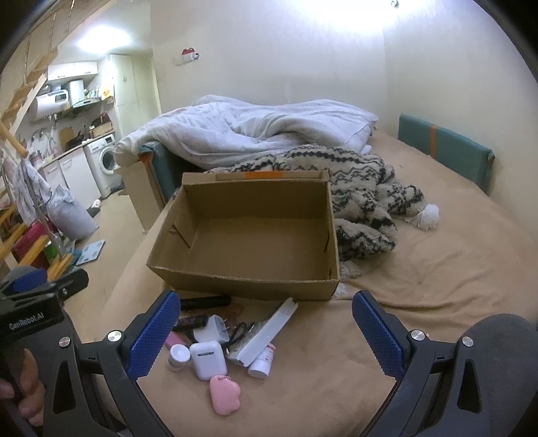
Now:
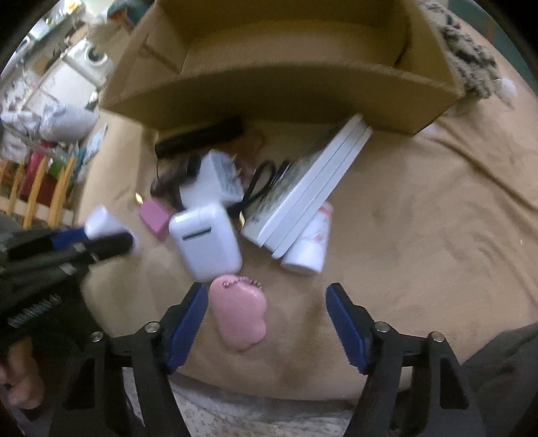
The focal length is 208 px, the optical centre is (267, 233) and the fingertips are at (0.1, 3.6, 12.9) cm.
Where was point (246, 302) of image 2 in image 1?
[229, 389]
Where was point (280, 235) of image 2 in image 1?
[247, 357]
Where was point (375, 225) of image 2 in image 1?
[301, 352]
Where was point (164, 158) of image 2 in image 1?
[183, 310]
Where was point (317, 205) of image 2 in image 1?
[265, 344]
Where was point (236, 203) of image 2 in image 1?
[225, 342]
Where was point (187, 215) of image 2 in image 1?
[200, 344]
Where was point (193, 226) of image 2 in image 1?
[203, 349]
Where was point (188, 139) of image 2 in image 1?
[199, 303]
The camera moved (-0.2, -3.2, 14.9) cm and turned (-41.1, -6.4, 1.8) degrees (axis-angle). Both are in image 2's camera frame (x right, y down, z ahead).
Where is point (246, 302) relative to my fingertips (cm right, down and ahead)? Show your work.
Same point in image 1: (229, 389)
Lens distortion: too large to triangulate
Depth ≈ 12.6 cm
Right of the camera ≈ -1.4 cm
Down from the camera ≈ 4.4 cm
Offset = (right, down, depth) - fingertips = (-1.4, 4.4, 12.6) - (0.1, 3.6, 12.9) = (-1.5, 0.8, -0.3) cm
Between the fingers? yes
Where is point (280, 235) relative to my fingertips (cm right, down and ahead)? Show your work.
Same point in image 1: (247, 357)
Lens distortion: too large to triangulate
Depth ≈ 11.8 cm
Right of the camera = (x - centre x) * depth / focal length = (280 - 267) * 11.8 / 208 = 0.7 cm
Down from the camera = (y - centre y) * depth / focal length = (235 - 233) * 11.8 / 208 = 0.1 cm
Offset = (right, down, depth) - fingertips = (0.7, 0.1, 11.8) - (0.1, 3.6, 12.9) = (0.6, -3.5, -1.1) cm
Between the fingers? no
